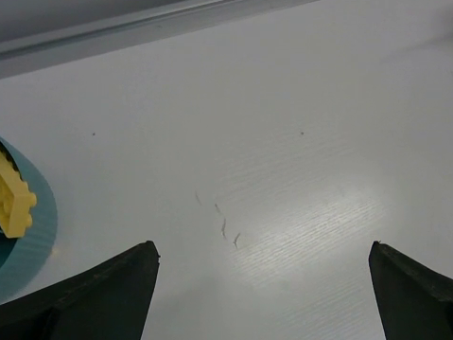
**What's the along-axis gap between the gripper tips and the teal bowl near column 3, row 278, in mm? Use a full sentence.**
The approach-axis offset between the TCP and the teal bowl near column 3, row 278 is 44 millimeters.

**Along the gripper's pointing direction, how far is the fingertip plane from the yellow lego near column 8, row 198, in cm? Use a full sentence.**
To be level with the yellow lego near column 8, row 198, the gripper must still advance 8 centimeters.

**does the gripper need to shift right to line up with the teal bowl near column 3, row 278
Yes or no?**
No.

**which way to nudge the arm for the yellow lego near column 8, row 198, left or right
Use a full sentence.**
The yellow lego near column 8, row 198 lies to the gripper's left.

